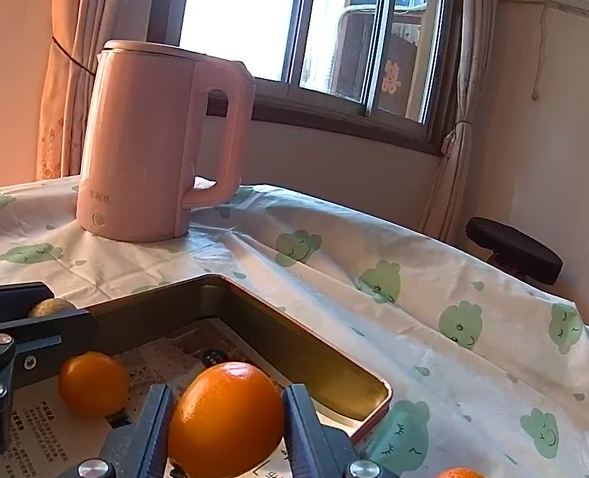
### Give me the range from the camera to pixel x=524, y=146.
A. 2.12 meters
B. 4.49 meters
A

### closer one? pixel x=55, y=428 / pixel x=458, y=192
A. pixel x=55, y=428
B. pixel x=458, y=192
A

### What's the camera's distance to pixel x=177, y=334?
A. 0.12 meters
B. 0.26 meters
B

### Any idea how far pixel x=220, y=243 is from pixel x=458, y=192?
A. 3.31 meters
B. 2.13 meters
B

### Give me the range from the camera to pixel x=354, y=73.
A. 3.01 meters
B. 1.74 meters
B

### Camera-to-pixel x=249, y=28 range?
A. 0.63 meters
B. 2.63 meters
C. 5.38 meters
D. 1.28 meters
D

